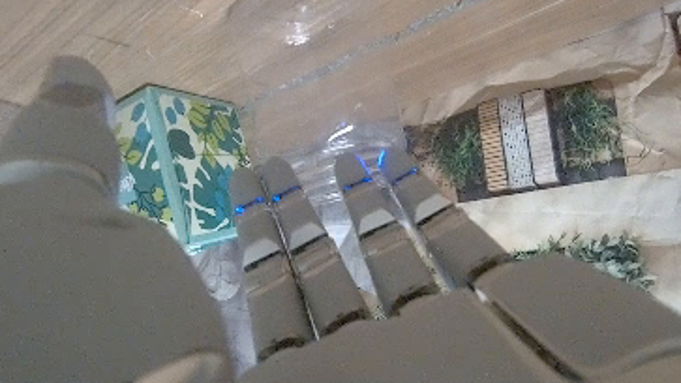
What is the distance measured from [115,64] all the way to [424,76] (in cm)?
35.7

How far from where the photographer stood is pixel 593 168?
0.539 metres

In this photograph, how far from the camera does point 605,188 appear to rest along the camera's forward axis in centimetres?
53.3

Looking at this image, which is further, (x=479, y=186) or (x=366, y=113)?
(x=479, y=186)

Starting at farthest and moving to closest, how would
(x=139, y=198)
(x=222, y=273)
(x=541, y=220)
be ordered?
(x=222, y=273)
(x=541, y=220)
(x=139, y=198)

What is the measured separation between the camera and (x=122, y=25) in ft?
0.896

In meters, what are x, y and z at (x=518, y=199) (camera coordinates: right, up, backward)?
(0.246, -0.012, -0.578)

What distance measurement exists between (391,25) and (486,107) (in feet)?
0.944

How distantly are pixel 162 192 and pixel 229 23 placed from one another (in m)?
0.138

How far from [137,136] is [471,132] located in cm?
44.3

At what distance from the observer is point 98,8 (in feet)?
0.823

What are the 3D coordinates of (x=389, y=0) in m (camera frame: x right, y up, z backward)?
(0.037, 0.133, -0.330)

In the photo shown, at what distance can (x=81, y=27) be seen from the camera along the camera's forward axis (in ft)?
0.861

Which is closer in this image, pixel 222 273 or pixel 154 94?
pixel 154 94

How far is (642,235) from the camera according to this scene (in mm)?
512

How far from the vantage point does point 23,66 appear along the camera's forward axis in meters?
0.289

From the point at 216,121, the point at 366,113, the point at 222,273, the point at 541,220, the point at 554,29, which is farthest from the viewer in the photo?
the point at 222,273

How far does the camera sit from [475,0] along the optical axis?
36.8 centimetres

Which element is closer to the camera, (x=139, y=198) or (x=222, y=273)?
(x=139, y=198)

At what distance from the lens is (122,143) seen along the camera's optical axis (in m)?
0.368

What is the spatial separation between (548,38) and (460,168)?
18.6 centimetres

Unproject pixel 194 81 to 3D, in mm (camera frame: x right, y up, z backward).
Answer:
(-130, 89, -380)

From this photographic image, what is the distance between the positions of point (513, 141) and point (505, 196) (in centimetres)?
7.0
